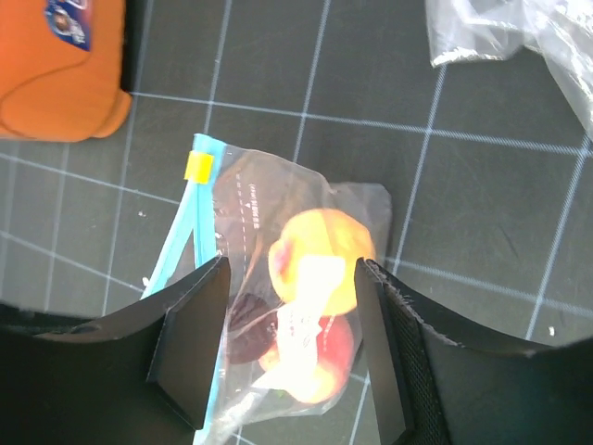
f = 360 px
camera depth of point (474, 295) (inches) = 11
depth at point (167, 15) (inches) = 15
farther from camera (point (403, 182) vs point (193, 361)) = point (403, 182)
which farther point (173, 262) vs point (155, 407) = point (173, 262)
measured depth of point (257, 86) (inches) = 14
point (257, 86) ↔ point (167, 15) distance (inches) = 6
